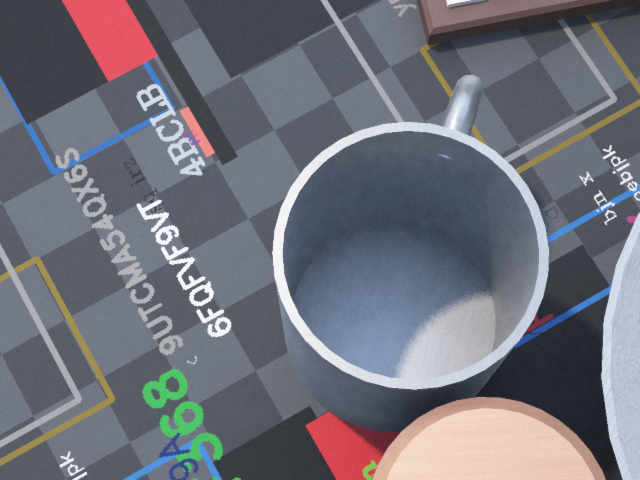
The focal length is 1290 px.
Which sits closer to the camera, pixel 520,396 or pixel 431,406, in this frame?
pixel 431,406
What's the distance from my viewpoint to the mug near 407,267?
0.506 meters
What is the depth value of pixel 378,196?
0.475 meters
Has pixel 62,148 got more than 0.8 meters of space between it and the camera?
no
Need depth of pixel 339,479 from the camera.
0.489 meters
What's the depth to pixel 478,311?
0.501 meters
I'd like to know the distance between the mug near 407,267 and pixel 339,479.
0.086 meters
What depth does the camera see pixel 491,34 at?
0.536 meters
